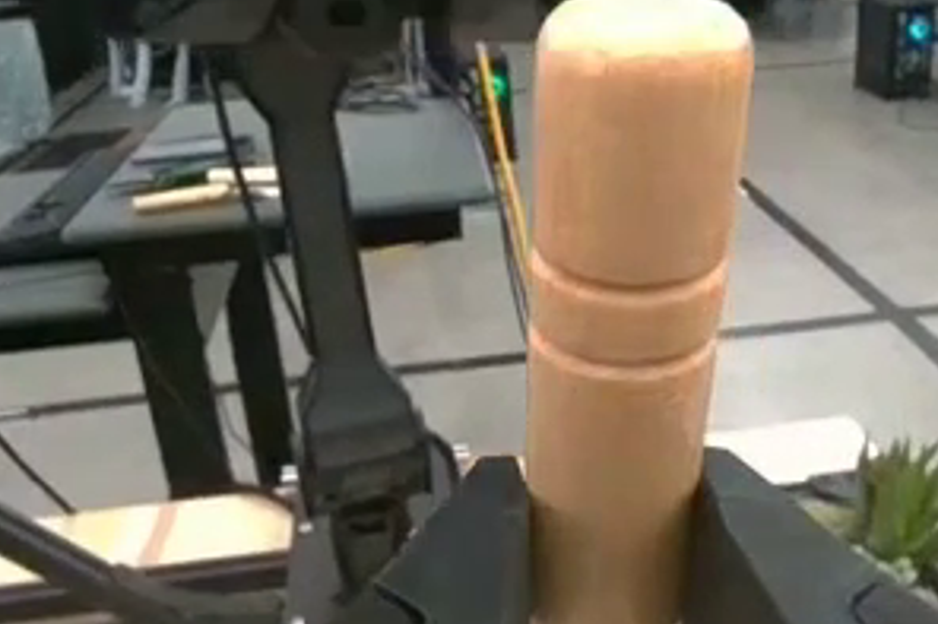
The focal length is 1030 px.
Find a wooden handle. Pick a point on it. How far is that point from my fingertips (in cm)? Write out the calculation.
Where the fingertips would meet: at (590, 496), depth ≈ 10.9 cm
Wooden handle: at (616, 587), depth ≈ 9.6 cm
Forward = object depth - fingertip depth = 9.6 - 10.9 = -1.3 cm
Right of the fingertips ≈ 0.1 cm
Down from the fingertips ≈ 0.6 cm
Distance = √(forward² + right² + down²) = √((-1.3)² + 0.1² + 0.6²) = 1.4 cm
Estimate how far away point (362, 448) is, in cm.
63.1
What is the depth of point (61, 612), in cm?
69.9
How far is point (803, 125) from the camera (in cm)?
505.9
